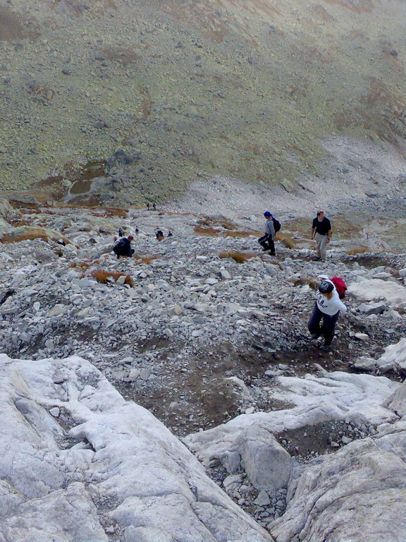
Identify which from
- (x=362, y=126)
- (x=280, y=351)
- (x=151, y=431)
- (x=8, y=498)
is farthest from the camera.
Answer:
(x=362, y=126)

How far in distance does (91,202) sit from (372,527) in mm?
47744

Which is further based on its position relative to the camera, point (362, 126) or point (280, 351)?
point (362, 126)

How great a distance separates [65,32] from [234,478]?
77225mm

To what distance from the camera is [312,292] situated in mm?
14258

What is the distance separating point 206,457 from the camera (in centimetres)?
681

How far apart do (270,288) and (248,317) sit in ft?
10.3

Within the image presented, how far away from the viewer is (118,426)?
6.04 meters

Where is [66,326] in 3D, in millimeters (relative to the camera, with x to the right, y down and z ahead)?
(-3913, 1587, 12031)

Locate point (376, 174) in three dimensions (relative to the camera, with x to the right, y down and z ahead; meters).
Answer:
(25.18, -13.94, 60.78)

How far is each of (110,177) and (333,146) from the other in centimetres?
3458

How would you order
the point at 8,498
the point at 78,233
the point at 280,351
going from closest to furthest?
the point at 8,498, the point at 280,351, the point at 78,233

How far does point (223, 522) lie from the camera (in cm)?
459

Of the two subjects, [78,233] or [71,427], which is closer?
[71,427]

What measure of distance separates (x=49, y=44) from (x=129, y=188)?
32.6 m

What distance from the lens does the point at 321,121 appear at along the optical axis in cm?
6794

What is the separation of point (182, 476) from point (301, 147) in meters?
61.8

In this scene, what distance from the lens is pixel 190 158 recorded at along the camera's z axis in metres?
54.8

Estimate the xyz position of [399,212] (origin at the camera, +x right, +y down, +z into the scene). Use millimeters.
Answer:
(24134, -7236, 51562)

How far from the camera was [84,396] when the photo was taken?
289 inches

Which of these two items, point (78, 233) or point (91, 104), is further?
point (91, 104)

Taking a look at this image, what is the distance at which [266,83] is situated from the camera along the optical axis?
71000 millimetres

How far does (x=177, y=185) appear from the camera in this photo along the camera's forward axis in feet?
168
